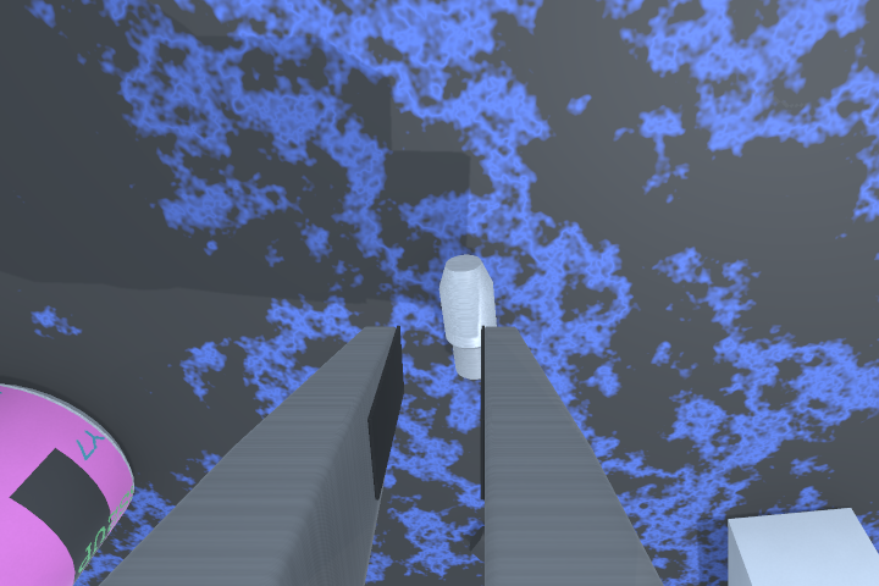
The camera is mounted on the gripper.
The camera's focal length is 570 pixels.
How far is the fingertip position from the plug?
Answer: 2.0 centimetres
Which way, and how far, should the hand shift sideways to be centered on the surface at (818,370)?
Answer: Right 11.2 centimetres
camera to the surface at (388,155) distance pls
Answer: 14.5 centimetres
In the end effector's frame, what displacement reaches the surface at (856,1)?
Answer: Right 9.0 centimetres, up 7.7 centimetres, forward 1.9 centimetres
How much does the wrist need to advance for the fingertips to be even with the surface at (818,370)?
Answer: 3.3 centimetres
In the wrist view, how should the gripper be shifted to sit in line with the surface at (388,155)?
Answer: Left 1.4 centimetres, up 4.2 centimetres
